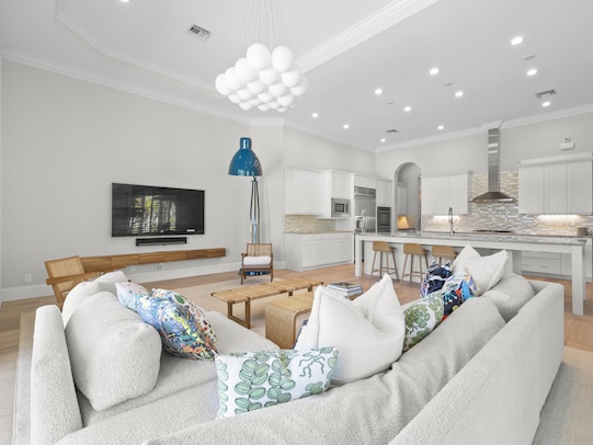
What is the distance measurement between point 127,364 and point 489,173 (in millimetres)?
7783

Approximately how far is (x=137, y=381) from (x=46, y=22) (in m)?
4.52

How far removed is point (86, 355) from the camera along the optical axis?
1201 millimetres

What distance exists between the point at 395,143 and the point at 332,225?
3.01 m

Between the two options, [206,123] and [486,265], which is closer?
[486,265]

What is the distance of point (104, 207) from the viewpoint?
5.04m

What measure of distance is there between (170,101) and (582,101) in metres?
7.56

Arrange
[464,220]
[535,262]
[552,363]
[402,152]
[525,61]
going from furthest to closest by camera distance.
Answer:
[402,152] > [464,220] > [535,262] > [525,61] > [552,363]

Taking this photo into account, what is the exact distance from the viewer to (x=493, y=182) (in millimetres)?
6762

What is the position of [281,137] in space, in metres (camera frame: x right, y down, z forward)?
(-0.32, -1.90, 6.83)

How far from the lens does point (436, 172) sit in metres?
7.73

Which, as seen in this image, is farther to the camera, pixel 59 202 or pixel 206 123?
pixel 206 123

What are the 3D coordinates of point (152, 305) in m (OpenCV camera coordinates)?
(-0.65, 0.38, 1.42)

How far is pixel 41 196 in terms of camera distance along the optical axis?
4.52 metres

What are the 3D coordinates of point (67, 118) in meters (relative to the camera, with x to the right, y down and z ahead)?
(-3.40, -1.55, 4.70)

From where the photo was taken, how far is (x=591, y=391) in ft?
6.36

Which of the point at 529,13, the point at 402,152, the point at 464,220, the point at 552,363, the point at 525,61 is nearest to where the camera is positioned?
the point at 552,363

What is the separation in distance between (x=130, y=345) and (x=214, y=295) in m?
2.04

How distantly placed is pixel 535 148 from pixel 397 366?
7.38 meters

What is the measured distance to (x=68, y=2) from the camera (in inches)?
136

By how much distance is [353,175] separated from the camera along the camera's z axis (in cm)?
790

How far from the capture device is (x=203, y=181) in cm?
613

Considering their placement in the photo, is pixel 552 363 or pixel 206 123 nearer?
pixel 552 363
